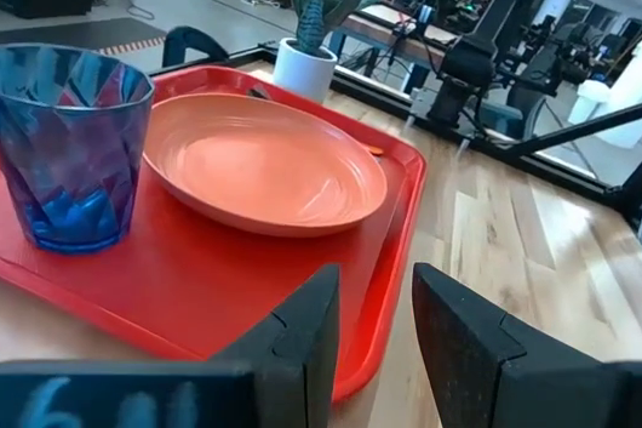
1. What planar move lines the claw up with the small faceted tumbler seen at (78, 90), no forward motion? [metres] Answer in JSON. Use signs: + is right and up.
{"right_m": -0.188, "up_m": 0.045}
2. Along the line the hand is pointing, how far ahead of the fingertips does the small faceted tumbler lie? [metres] Answer in JSON.
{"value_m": 0.173}
